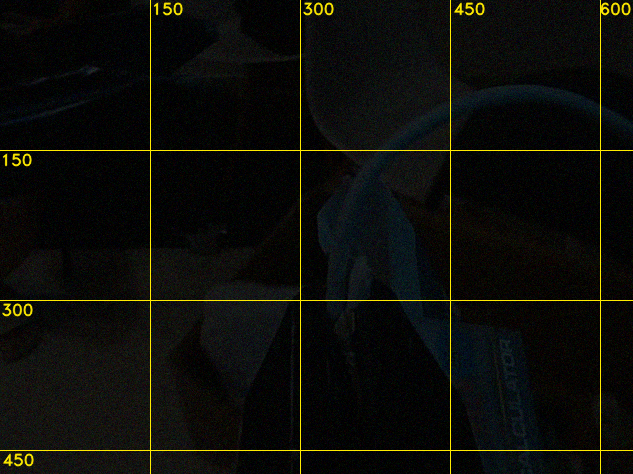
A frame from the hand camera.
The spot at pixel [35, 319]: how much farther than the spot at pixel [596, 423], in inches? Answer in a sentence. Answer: The difference in camera distance, the spot at pixel [35, 319] minus the spot at pixel [596, 423], is 21.4 in.
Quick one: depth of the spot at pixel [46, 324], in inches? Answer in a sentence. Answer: The spot at pixel [46, 324] is at a depth of 42.0 in.
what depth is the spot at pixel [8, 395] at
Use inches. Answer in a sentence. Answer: From the lens, the spot at pixel [8, 395] is about 37.2 in away.
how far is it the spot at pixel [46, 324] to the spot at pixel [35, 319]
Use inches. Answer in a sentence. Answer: The Euclidean distance from the spot at pixel [46, 324] to the spot at pixel [35, 319] measures 1.1 in.
